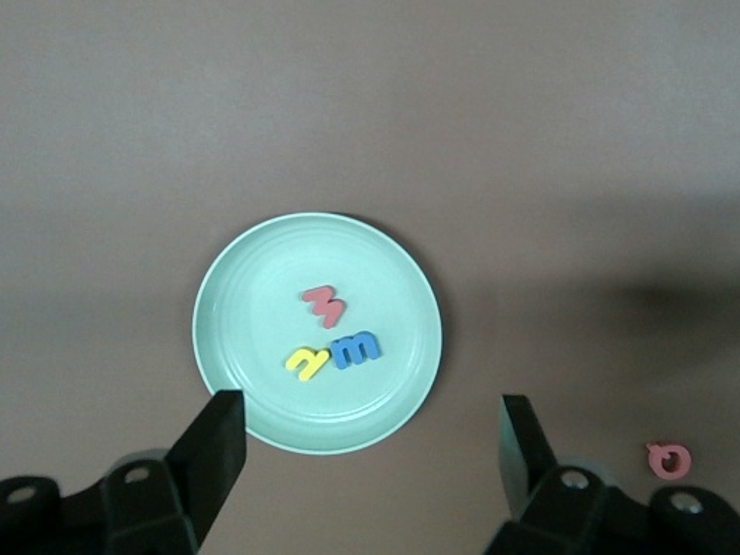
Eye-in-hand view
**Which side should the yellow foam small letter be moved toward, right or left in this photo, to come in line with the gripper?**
right

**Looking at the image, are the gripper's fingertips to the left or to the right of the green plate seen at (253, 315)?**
right

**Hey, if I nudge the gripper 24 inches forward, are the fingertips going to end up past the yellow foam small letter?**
yes

